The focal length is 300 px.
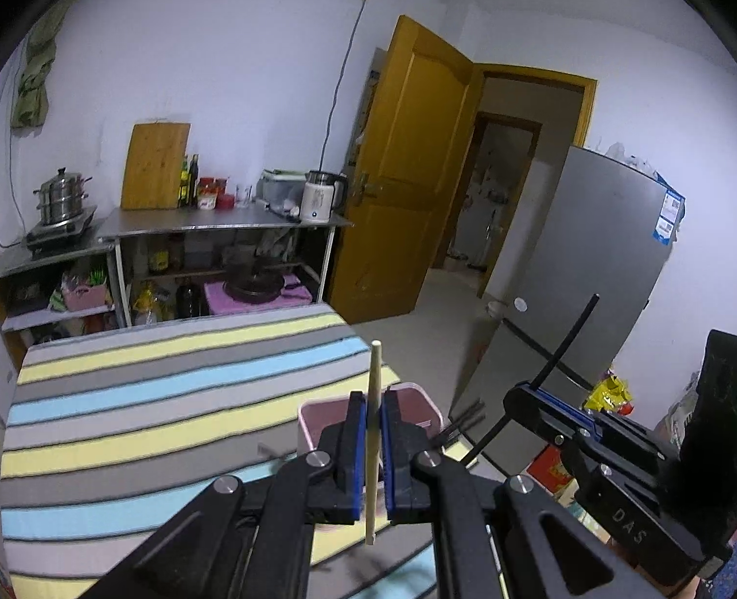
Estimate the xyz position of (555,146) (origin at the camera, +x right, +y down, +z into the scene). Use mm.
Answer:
(1688, -1436, 2079)

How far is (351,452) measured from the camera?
0.262 feet

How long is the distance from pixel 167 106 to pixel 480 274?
380.0cm

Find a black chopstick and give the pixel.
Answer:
(564, 348)

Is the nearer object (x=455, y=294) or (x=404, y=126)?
(x=404, y=126)

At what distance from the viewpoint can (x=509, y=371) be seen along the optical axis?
1123mm

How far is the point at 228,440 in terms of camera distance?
1.127 ft

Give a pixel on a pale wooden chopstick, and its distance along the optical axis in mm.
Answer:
[374, 406], 110 mm

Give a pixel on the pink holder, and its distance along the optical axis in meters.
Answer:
(427,401), 0.324 meters

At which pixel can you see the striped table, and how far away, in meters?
(133, 401), 0.336 meters

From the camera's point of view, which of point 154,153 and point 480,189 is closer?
point 154,153

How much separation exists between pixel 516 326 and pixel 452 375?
0.738m

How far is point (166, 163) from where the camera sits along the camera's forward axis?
1068mm

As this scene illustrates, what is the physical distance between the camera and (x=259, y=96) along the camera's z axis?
121.3cm

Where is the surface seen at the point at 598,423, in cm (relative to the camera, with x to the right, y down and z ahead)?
(13.6, 7.0, 12.7)

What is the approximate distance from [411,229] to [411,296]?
0.556 m

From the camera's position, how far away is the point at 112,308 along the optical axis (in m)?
0.886

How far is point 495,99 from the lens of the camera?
2448mm

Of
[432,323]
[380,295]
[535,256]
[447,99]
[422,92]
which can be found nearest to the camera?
[535,256]

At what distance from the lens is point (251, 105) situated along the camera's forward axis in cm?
121.6

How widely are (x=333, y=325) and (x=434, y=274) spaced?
2779 millimetres
